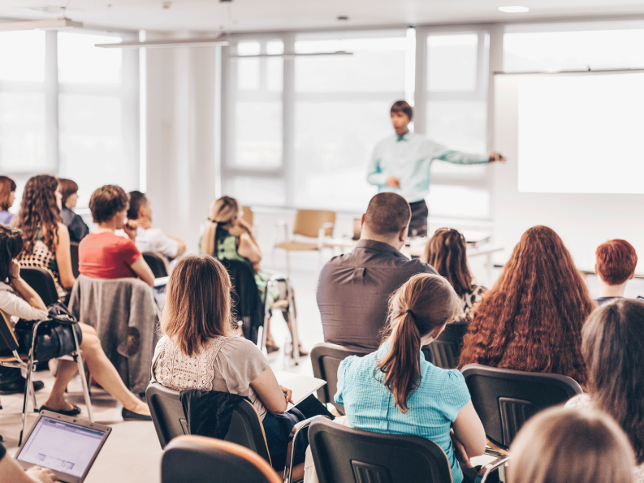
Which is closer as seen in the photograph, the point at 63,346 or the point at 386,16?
the point at 63,346

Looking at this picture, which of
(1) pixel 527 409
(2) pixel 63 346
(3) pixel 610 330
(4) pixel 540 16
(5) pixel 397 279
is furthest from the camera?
(4) pixel 540 16

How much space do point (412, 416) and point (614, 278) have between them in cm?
145

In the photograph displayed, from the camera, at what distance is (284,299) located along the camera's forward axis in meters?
5.00

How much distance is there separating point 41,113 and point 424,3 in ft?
14.4

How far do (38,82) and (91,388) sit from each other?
4.66 m

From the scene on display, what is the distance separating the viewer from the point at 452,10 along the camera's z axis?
6.89m

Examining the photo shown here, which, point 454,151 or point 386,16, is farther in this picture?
point 386,16

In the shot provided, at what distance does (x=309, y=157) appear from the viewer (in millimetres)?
8765

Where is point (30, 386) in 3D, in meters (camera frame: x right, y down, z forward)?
(-1.46, 0.73, 3.62)

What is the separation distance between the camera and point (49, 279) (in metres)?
4.06

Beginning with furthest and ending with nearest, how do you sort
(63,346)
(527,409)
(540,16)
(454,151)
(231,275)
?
(540,16) → (454,151) → (231,275) → (63,346) → (527,409)

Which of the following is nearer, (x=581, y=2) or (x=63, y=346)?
(x=63, y=346)

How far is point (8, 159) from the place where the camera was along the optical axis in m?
7.79

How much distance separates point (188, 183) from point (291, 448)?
23.0 ft

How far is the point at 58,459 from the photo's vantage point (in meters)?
2.05

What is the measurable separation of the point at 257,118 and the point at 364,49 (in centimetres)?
162

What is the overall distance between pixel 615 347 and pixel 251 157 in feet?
25.5

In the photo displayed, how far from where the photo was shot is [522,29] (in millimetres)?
7379

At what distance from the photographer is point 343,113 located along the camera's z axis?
27.8 ft

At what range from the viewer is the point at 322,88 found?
8.56 metres

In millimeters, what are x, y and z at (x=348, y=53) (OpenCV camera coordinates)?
(244, -1715, 6595)

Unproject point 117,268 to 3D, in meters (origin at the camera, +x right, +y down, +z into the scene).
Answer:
(-1.12, 0.15, 3.94)
